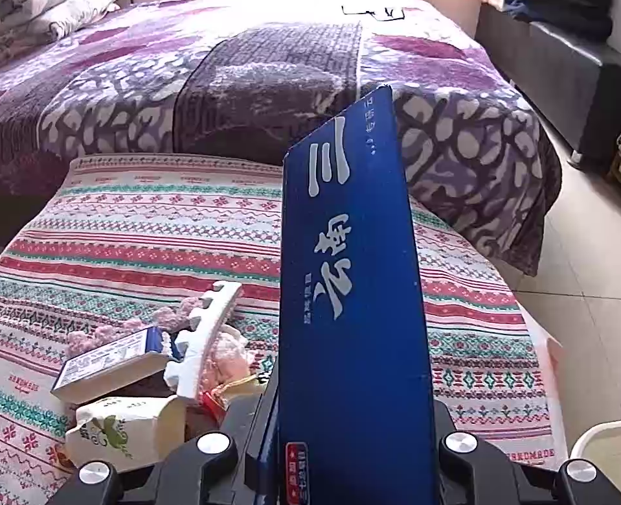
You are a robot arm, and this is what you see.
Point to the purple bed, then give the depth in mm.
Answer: column 216, row 88, 525 mm
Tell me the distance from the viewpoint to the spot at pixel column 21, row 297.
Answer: 346 mm.
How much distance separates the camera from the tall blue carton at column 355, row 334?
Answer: 83 mm.
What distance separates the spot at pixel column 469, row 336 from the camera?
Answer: 310 mm.
